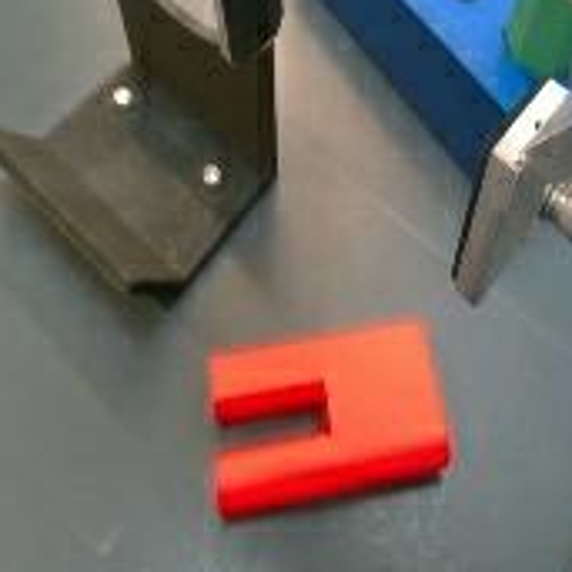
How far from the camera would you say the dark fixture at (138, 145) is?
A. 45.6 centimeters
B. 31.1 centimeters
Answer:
B
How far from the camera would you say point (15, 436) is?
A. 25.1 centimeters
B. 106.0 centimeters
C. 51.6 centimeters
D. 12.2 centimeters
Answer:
A
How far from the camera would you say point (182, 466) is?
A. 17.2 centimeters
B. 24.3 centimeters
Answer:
B
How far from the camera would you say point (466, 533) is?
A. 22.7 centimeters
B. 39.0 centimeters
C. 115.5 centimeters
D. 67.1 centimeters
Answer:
A
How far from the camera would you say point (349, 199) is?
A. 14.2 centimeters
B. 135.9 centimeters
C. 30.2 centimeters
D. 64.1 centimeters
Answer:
C
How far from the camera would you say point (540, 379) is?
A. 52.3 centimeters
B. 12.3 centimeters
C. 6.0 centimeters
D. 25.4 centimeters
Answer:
D
